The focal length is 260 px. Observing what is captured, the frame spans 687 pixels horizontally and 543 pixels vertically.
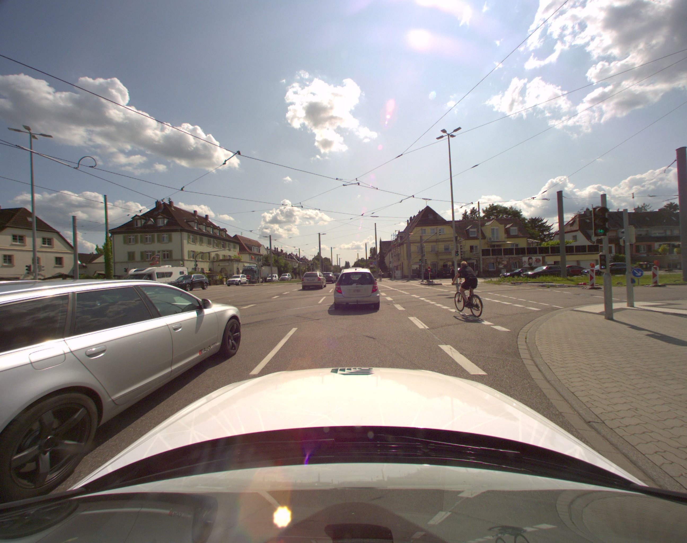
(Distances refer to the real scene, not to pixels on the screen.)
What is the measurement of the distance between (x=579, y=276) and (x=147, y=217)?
6469 cm

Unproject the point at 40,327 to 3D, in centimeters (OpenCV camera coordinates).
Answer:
(-268, 49, 224)

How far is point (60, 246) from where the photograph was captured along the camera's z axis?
4248 cm

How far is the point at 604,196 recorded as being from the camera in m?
7.17

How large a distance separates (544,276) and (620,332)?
23606 millimetres

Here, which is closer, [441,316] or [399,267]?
[441,316]

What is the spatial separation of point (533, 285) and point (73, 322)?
78.7ft

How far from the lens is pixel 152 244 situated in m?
45.6

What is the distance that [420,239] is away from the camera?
44.4m

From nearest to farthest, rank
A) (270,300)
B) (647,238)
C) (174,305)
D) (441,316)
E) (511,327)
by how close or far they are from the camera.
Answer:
(174,305) < (511,327) < (441,316) < (270,300) < (647,238)

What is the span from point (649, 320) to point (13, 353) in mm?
11291

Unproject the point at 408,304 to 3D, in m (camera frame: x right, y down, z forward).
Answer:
(2.56, 1.45, 11.03)

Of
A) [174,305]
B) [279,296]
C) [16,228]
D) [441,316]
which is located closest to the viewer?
[174,305]

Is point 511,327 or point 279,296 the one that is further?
point 279,296

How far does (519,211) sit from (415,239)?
31646mm

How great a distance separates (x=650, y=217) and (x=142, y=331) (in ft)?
250

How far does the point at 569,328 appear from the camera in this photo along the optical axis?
6134 millimetres

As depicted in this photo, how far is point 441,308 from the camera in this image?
31.8ft

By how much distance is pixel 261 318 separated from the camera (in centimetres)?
822

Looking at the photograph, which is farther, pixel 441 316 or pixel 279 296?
pixel 279 296

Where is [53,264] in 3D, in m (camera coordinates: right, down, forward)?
(-47.56, -0.92, 41.45)

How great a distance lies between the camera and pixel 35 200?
21.7 metres

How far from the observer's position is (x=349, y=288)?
9.20 m
